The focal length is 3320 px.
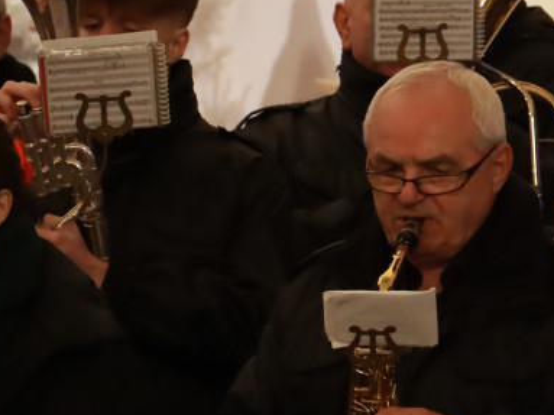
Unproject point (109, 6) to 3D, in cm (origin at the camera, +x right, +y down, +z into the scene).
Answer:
(-33, -39, 658)

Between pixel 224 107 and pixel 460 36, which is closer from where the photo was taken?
pixel 460 36

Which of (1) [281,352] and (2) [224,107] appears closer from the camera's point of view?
(1) [281,352]

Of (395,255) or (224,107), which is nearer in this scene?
(395,255)

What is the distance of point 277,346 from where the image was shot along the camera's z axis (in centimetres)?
528

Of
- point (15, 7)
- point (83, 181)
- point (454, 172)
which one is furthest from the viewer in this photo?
point (15, 7)

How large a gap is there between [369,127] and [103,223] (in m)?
1.11

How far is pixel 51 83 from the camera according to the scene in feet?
19.2

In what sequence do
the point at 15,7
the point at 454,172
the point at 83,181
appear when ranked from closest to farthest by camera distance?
the point at 454,172, the point at 83,181, the point at 15,7

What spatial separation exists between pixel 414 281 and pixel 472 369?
0.82 ft

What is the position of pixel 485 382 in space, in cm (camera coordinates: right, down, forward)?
(31, 26, 502)

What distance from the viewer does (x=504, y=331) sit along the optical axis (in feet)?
16.5

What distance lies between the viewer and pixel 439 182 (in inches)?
199

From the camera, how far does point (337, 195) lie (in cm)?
677

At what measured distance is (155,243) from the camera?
6.29 m

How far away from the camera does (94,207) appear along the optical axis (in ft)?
20.1

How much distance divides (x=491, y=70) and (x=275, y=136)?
20.1 inches

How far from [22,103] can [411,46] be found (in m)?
0.75

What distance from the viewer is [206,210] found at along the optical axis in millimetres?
6335

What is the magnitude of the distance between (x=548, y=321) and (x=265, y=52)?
1435 cm

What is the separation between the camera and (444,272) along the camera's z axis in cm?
509

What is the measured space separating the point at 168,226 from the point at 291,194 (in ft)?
1.29

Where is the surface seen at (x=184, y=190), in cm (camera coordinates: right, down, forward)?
(-18, -3, 635)
